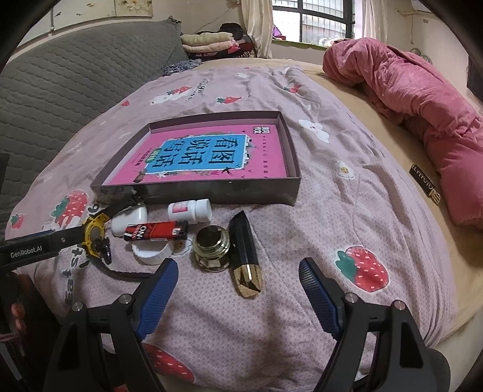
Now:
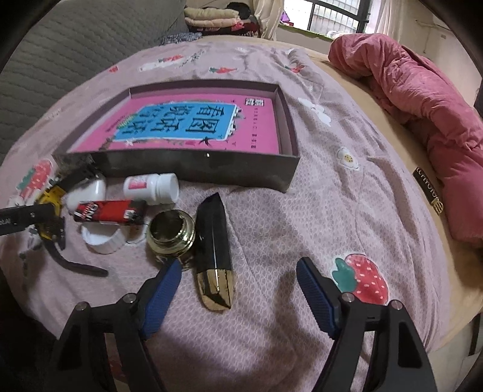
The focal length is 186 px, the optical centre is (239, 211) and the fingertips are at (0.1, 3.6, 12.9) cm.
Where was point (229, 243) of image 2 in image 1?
[255, 247]
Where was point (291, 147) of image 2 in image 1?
[295, 170]
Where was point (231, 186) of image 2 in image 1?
[252, 204]
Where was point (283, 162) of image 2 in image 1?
[289, 182]
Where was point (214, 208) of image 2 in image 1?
[241, 222]
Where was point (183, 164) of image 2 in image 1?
[212, 191]
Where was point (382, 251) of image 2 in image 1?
[379, 243]
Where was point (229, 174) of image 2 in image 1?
[249, 195]
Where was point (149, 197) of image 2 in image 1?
[190, 218]
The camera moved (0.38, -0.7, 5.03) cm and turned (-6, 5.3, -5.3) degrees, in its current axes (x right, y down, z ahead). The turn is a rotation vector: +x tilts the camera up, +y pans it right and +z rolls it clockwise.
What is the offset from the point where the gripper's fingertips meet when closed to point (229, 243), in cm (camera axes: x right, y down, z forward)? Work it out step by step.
Same point in image 1: (255, 247)
Lens distortion: small
Without the rotation = (255, 247) rotated by (6, -5.3, 5.3) degrees = (235, 228)
Disparity in y = 228 - 243 = -15 px
Pixels from centre = 228 - 211 = 17 px
Depth = (focal length * move down - pixels from centre * move ahead) / disparity = (186 * (-0.7) - 17 * 5.03) / (-15) = (-130.2 - 85.51) / (-15) = -215.71 / (-15) = 14.4 cm
Right of the camera = (x - centre x) * depth / focal length = (229 - 239) * 14.4 / 186 = -0.8 cm
Down from the camera = (y - centre y) * depth / focal length = (243 - 211) * 14.4 / 186 = 2.5 cm
Offset = (right, down, depth) - fingertips = (-0.8, 2.5, 14.4) - (0.1, 3.6, 12.9) = (-0.9, -1.1, 1.5) cm
Between the fingers? no
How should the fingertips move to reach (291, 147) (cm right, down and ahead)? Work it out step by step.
Same point in image 1: (295, 170)
Lens distortion: small
Without the rotation = (295, 170) rotated by (6, -5.3, 5.3) degrees = (282, 155)
Disparity in x = 282 - 291 = -9 px, too small to triangulate
Estimated depth ≈ 16.3 cm
Right of the camera ≈ 4.9 cm
Down from the camera ≈ -6.0 cm
Offset = (right, down, depth) - fingertips = (4.9, -6.0, 16.3) - (0.1, 3.6, 12.9) = (4.8, -9.6, 3.4) cm
Between the fingers? no
